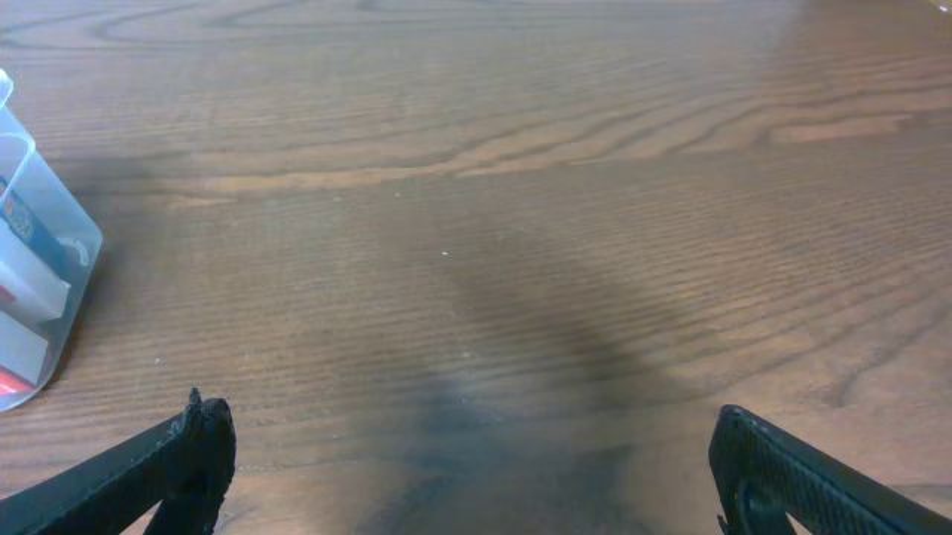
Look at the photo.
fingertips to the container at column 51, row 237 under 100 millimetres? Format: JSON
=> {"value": false}
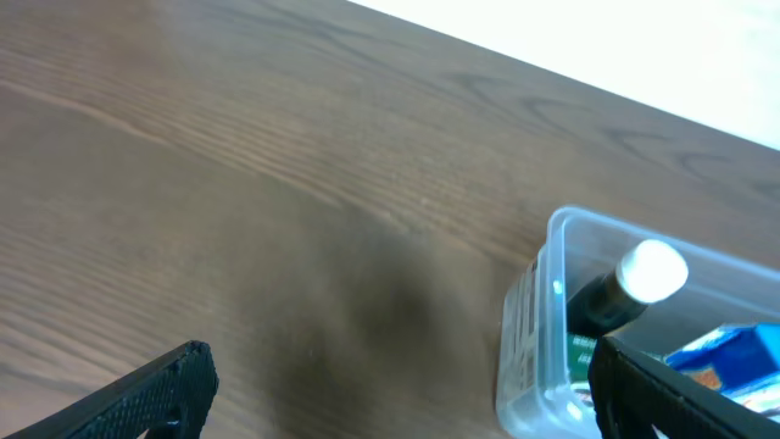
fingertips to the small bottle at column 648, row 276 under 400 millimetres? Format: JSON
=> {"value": true}
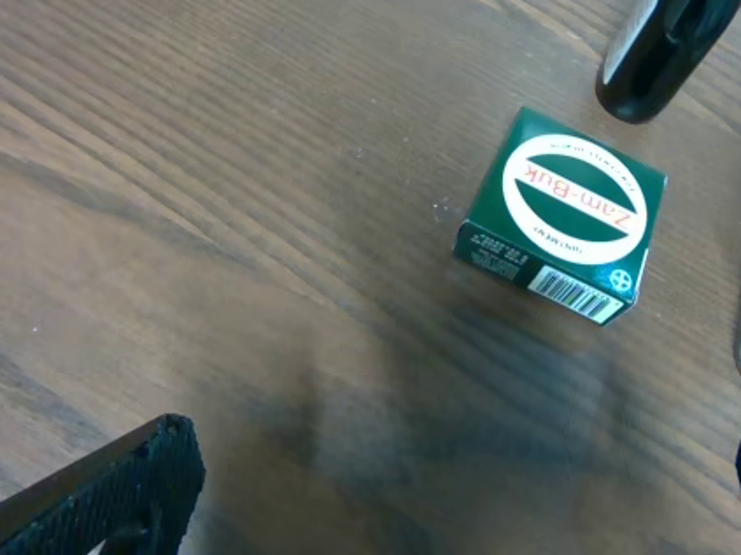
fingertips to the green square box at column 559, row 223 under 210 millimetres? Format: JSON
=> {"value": true}
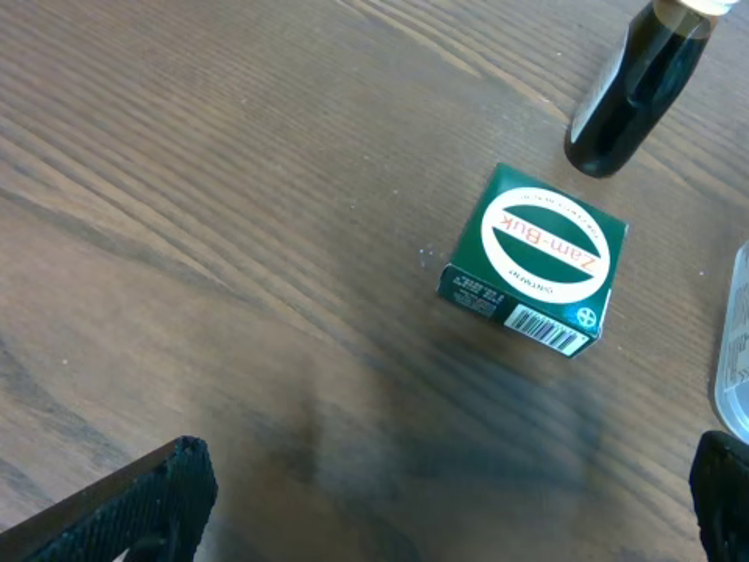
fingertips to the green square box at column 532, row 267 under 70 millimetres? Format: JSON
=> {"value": false}
